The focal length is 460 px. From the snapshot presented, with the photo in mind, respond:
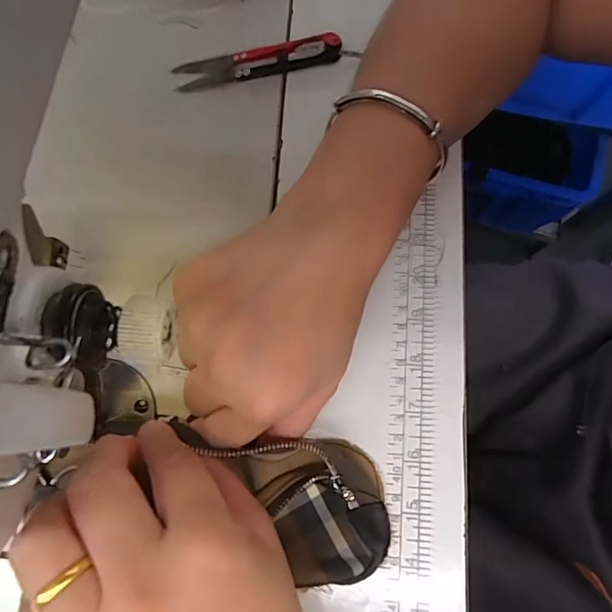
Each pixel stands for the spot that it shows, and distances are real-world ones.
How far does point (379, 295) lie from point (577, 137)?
0.612 meters

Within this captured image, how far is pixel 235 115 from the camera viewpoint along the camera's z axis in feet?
0.956

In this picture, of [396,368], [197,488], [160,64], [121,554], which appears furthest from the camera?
[160,64]

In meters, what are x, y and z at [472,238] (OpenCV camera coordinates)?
(0.355, -0.143, 0.990)

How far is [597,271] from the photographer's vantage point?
43.8 centimetres

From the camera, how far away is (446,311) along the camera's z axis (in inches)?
10.38

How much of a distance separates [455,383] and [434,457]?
0.041 metres

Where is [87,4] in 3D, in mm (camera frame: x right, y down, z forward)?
(-142, -197, 302)

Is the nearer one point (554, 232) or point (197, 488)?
point (197, 488)

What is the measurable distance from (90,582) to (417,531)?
15.7 cm

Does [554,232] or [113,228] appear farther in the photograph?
[554,232]

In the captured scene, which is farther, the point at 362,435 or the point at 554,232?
the point at 554,232

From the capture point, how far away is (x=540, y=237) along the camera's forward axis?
0.918 m

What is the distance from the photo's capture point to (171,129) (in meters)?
0.289

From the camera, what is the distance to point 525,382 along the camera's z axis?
39.6 centimetres

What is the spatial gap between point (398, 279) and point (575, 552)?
240 mm

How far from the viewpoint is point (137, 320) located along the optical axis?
130mm

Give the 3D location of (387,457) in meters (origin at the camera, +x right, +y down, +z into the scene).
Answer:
(0.043, 0.081, 0.246)

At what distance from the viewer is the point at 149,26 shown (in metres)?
0.303

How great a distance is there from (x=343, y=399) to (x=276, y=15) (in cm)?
26.0

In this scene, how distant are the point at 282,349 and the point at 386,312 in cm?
9.6

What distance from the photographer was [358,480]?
0.243 m

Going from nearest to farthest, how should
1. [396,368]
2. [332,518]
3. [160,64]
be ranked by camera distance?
[332,518] < [396,368] < [160,64]
